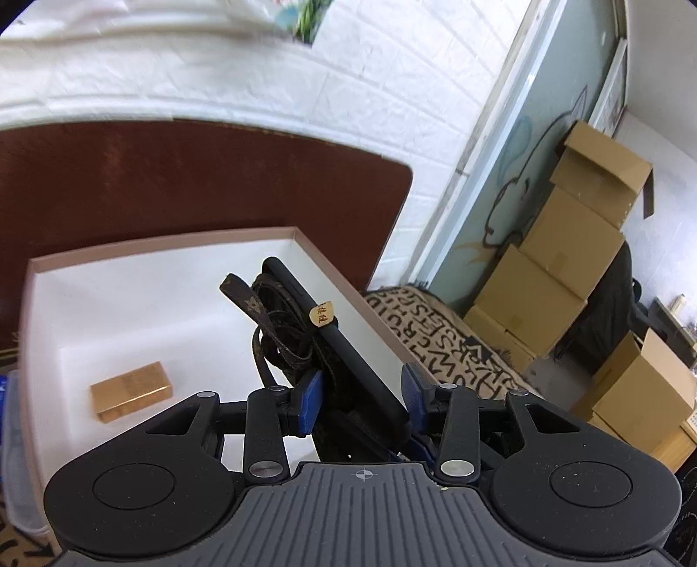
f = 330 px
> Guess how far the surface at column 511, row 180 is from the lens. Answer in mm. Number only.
821
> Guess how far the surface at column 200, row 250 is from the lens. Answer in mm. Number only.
300
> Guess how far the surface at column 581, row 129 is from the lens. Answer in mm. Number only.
792
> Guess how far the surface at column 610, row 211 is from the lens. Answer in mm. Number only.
806
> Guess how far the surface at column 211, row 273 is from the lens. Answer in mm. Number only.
329
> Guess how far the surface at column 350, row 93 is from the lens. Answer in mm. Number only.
351
